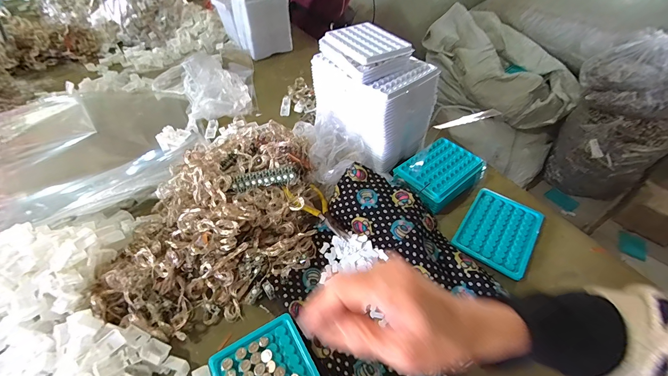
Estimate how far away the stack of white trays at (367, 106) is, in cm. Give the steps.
Edges: (318, 41), (423, 143)
Physical span: about 25.8 cm
Apparent span = sqrt((423 - 318)^2 + (143 - 41)^2) = 146 px
Focal length: about 300 px
Depth = focal length * physical span / apparent span = 300 * 25.8 / 146 = 53.0 cm
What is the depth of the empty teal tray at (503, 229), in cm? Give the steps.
Edges: (466, 213), (533, 250)
Physical span: about 11.5 cm
Apparent span = sqrt((533 - 466)^2 + (250 - 213)^2) = 77 px
Depth = focal length * physical span / apparent span = 300 * 11.5 / 77 = 44.8 cm
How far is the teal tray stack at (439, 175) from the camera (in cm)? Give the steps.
Edges: (423, 203), (481, 158)
Physical span: about 12.3 cm
Apparent span = sqrt((481 - 423)^2 + (203 - 158)^2) = 73 px
Depth = focal length * physical span / apparent span = 300 * 12.3 / 73 = 50.5 cm
